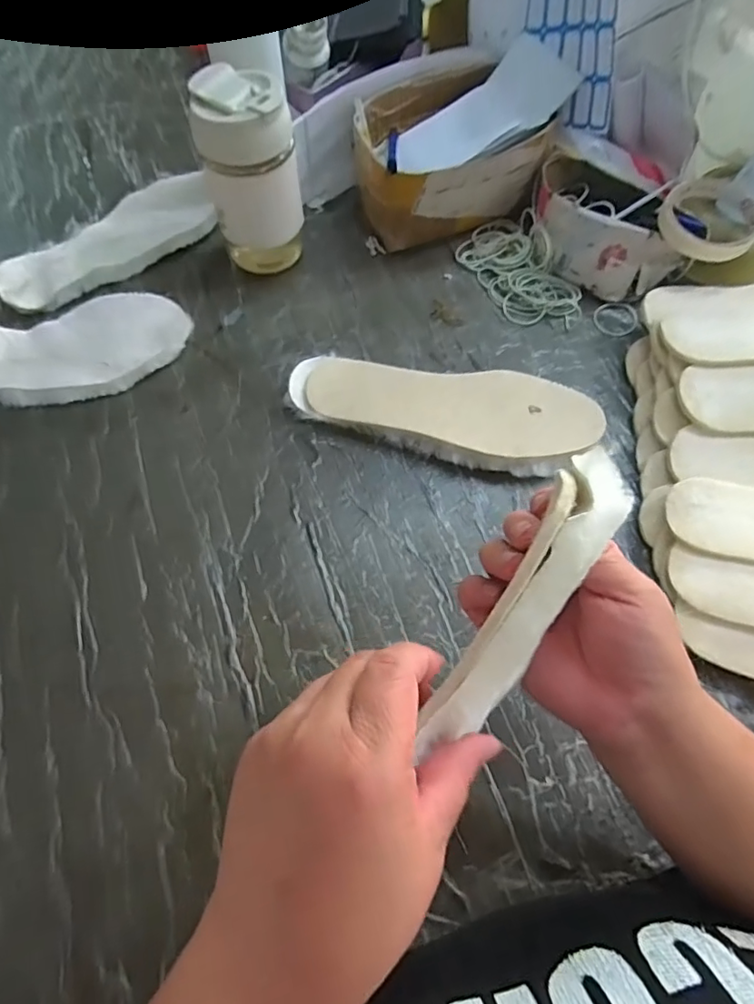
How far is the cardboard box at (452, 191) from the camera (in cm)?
57.1
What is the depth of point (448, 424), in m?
0.461
